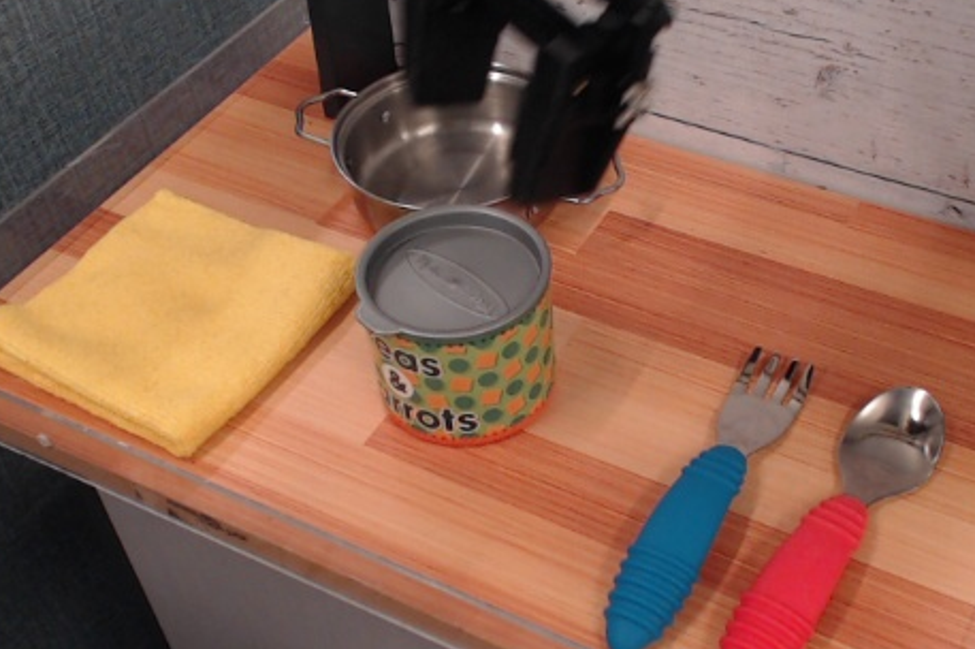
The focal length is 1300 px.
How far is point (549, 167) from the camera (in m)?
0.33
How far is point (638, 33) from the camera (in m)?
0.31
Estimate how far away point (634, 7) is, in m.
0.30
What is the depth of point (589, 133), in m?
0.34
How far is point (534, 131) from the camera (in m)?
0.33
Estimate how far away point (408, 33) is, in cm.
36.9
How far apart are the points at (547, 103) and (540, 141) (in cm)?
1.1
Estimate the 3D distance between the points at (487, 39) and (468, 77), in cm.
1.3
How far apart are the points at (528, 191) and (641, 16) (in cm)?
6.0
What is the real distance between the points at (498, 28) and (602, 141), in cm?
5.9
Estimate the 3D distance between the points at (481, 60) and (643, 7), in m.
0.09
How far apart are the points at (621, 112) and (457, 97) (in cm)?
8.6
